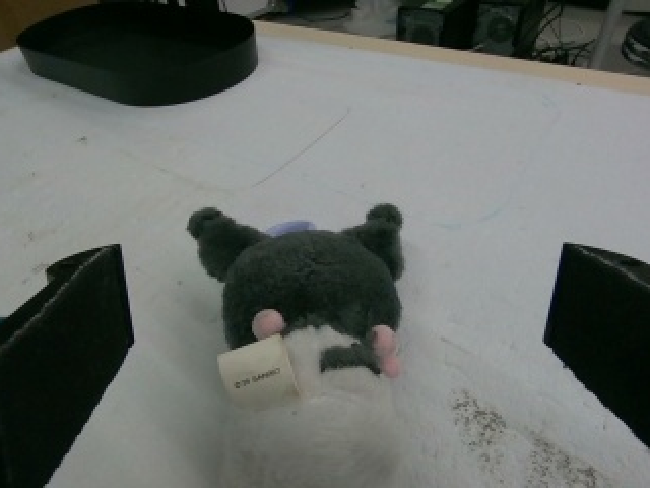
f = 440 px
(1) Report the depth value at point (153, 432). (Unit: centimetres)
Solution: It's 15.7 cm away.
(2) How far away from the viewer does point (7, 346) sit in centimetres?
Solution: It's roughly 5.4 cm from the lens.
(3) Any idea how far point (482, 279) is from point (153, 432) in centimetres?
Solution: approx 15.1 cm
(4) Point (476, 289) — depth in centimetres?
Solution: I'd estimate 20.0 cm.
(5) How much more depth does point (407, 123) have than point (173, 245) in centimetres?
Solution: Point (407, 123) is farther by 8.0 cm.
